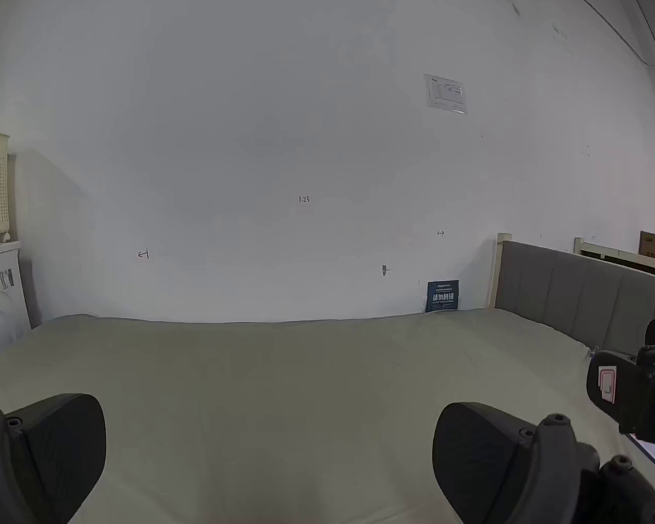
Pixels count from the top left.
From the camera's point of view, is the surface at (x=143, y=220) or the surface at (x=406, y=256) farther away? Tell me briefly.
the surface at (x=406, y=256)
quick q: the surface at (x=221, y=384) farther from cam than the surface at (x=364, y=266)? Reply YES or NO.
NO
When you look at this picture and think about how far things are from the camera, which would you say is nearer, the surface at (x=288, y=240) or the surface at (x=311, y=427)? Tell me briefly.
the surface at (x=311, y=427)
